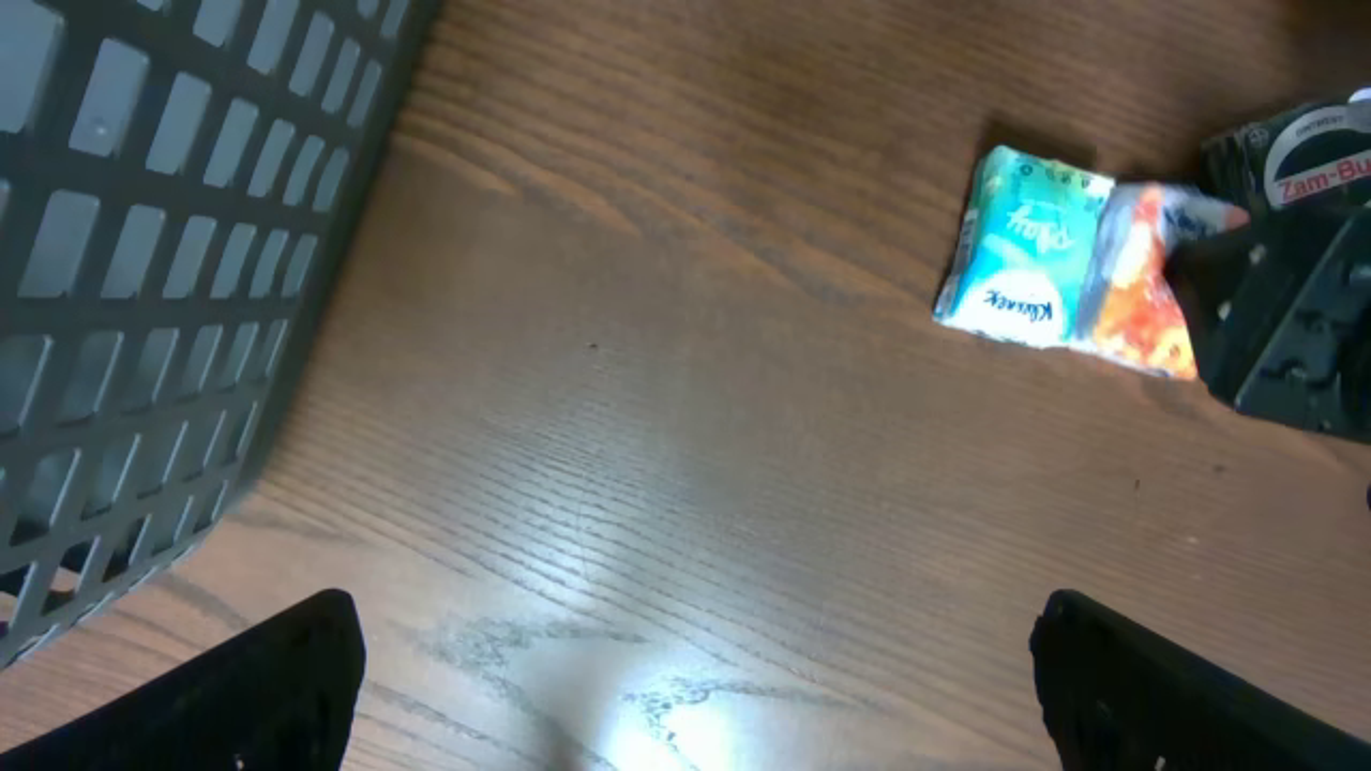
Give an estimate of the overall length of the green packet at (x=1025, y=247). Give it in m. That's around 0.075 metres.
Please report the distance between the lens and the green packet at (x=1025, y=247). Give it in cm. Approximately 28.3 centimetres.
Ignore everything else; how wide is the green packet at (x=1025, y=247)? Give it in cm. Looks like 5.2 centimetres.
